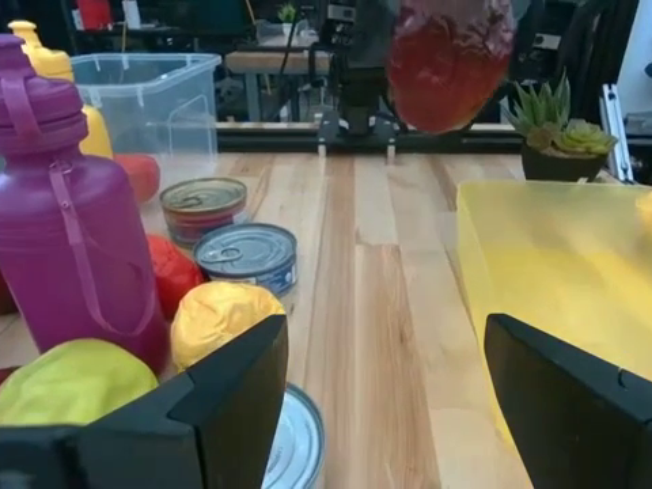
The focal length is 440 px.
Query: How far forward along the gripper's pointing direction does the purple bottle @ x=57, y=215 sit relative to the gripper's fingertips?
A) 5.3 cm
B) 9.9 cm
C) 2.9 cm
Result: B
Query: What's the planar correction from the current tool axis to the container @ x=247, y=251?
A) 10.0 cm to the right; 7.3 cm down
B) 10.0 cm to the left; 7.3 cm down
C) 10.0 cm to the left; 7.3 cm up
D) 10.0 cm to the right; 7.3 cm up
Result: B
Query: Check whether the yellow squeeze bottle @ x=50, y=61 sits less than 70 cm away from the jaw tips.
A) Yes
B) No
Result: A
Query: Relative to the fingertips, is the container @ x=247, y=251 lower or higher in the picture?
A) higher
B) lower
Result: A
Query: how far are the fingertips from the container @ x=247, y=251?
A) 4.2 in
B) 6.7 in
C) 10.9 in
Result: C
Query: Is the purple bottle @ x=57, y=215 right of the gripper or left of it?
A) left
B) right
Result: A
